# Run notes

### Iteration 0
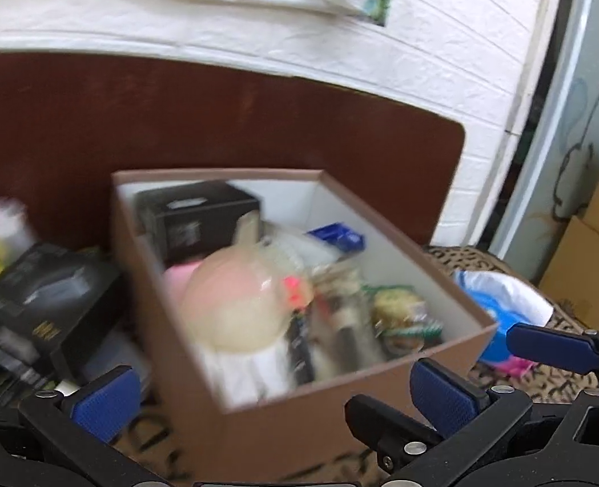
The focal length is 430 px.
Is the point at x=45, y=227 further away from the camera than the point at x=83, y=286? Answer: Yes.
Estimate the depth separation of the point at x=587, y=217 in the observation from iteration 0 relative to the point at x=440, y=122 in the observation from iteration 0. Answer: About 489 millimeters.

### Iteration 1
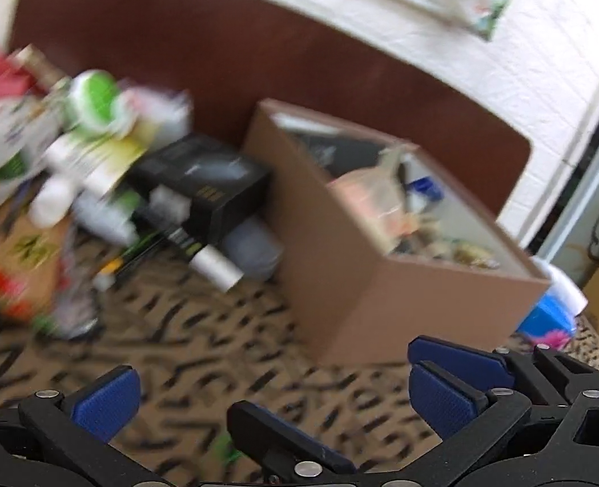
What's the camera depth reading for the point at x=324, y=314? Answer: About 339 millimeters.
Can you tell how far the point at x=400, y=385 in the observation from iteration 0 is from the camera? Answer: About 291 millimeters.
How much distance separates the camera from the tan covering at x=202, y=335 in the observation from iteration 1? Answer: About 310 millimeters.
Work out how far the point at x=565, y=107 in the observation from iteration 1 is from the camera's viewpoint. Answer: About 780 millimeters.
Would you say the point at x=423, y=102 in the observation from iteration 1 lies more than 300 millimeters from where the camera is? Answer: Yes.
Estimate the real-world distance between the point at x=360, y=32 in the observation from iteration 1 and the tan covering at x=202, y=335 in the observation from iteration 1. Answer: About 452 millimeters.
